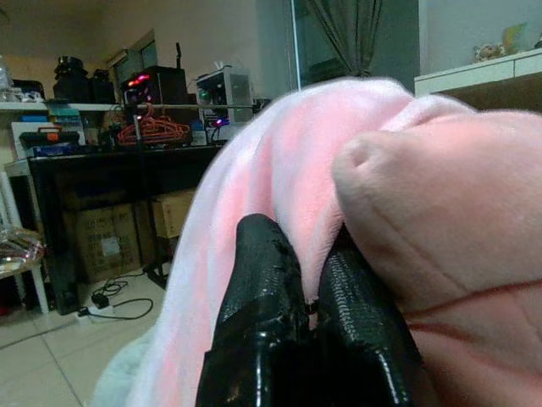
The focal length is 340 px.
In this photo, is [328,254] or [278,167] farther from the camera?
[278,167]

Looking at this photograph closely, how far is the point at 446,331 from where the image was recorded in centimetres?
6.6

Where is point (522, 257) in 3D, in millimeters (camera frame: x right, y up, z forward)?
(41, -9, 57)

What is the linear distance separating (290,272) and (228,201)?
5.7 cm

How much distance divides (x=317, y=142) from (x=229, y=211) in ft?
0.13

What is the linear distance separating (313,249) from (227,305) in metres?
0.02

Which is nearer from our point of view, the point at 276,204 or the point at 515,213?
the point at 515,213

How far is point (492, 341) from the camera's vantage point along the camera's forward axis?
6.2cm

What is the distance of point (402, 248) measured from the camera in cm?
6.1

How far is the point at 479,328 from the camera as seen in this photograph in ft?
0.20

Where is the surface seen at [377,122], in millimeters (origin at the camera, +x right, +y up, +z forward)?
(28, 21, 93)

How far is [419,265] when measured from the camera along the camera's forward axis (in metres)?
0.06

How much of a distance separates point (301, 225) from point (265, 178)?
0.115 feet

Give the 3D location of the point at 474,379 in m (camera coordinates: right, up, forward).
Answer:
(0.039, -0.034, 0.066)

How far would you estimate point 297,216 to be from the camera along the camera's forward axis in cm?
7.9

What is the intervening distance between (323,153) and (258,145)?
0.04 metres

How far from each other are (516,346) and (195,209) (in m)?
0.13

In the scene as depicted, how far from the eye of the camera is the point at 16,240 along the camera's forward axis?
1.35 metres

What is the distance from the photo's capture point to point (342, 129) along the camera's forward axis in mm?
94

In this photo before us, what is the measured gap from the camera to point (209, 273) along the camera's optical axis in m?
0.12

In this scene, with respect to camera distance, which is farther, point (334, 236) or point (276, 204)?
point (276, 204)
